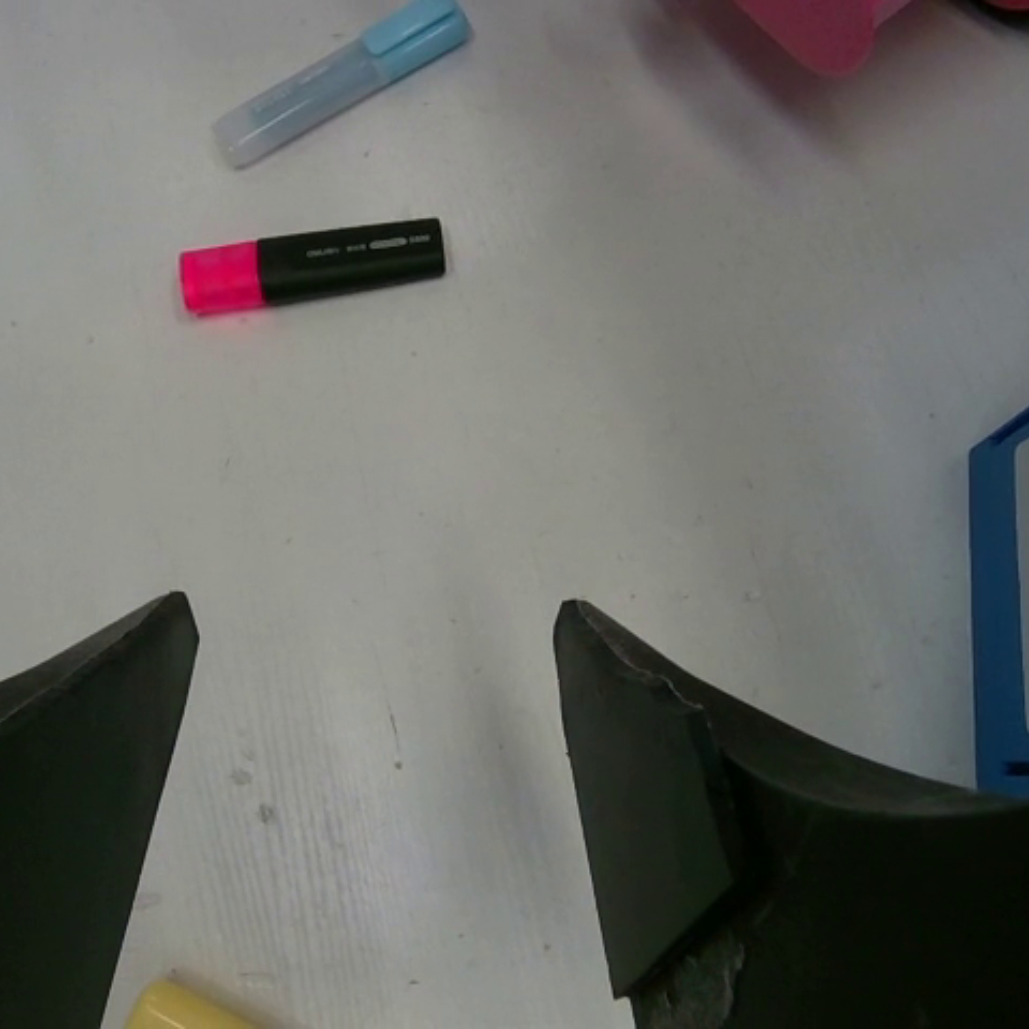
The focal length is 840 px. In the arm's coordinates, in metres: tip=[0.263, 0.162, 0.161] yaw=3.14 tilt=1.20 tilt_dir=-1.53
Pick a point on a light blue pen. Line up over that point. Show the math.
Light blue pen: pixel (314, 95)
Going straight down, the gripper lands at: (435, 705)
Gap right in the picture ≈ -0.049 m
Gap up in the picture ≈ 0.251 m
Picture right, in the arm's axes = (cos(yaw), sin(yaw)) = (cos(3.14), sin(3.14)) = (-1.000, 0.002)
Picture up, in the arm's axes = (-sin(yaw), cos(yaw)) = (-0.002, -1.000)
Move = gap right × picture right + gap up × picture up = -0.049 × (-1.000, 0.002) + 0.251 × (-0.002, -1.000) = (0.048, -0.251) m
Goal = tip + move = (0.263, 0.162) + (0.048, -0.251) = (0.311, -0.089) m
Length of the move = √(0.048² + (-0.251)²) = 0.256 m
Lined up before moving (within 0.02 m)? 0.256 ≥ 0.02, so no
